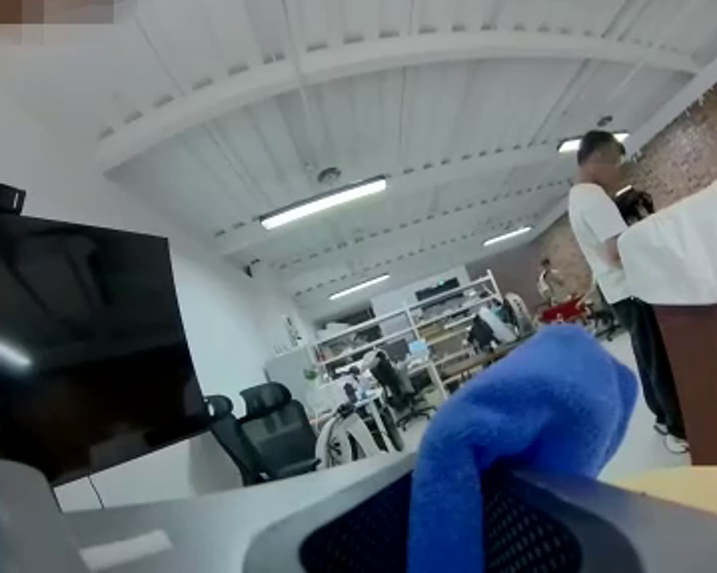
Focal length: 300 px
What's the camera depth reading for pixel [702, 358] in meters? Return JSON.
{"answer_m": 0.39}

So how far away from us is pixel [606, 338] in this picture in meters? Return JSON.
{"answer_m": 3.36}

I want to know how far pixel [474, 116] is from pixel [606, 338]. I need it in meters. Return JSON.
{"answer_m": 3.59}

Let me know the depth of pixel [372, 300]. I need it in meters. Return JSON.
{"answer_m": 4.89}

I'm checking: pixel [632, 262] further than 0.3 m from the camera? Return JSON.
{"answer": true}

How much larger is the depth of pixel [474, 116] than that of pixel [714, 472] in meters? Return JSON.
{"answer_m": 2.54}

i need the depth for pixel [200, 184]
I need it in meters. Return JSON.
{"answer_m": 2.65}

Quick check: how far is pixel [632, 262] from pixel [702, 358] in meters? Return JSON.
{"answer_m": 0.30}

